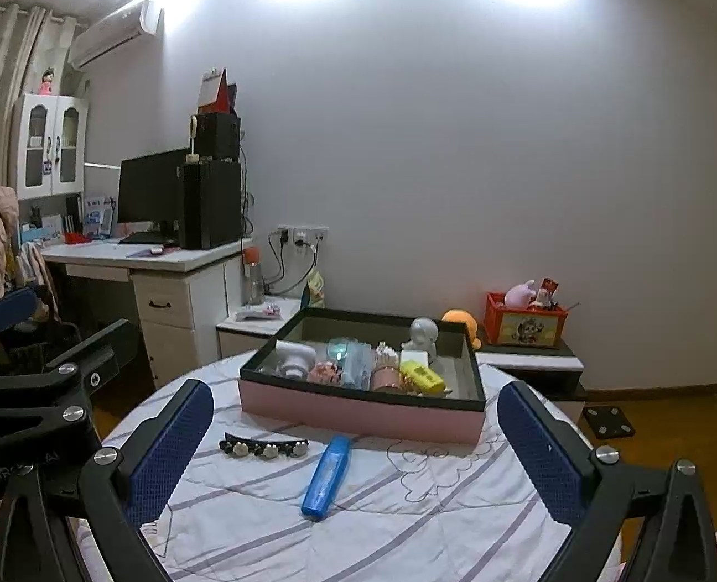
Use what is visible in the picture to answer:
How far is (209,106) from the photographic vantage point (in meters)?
1.182

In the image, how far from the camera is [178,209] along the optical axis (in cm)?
123.1

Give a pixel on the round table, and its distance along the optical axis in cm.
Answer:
(415, 533), 22.4 cm

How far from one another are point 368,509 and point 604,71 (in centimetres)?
186.5

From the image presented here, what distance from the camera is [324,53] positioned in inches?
50.30

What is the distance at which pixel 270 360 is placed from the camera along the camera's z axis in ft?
1.455

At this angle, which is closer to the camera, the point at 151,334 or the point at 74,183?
the point at 151,334

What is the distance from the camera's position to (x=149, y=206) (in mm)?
1450

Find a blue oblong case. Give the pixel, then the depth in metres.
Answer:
(327, 478), 0.274 metres

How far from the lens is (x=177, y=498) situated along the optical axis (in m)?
0.231

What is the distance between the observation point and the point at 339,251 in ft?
4.972

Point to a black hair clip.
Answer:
(263, 447)

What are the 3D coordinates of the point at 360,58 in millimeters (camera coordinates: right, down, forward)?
(15, -1031, 1260)

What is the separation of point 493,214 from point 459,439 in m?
1.218

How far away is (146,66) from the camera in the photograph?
143.1cm

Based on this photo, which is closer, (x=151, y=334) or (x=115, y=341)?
(x=115, y=341)

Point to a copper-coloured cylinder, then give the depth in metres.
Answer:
(386, 378), 0.387 metres

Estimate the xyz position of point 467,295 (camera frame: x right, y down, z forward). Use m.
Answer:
(0.484, 0.023, 1.462)

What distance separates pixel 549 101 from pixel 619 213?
0.607 metres

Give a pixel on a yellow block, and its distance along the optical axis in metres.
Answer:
(422,377), 0.369 metres

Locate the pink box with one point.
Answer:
(360, 409)

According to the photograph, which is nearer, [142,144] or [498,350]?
[498,350]

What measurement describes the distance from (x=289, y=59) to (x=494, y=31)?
96.0 centimetres
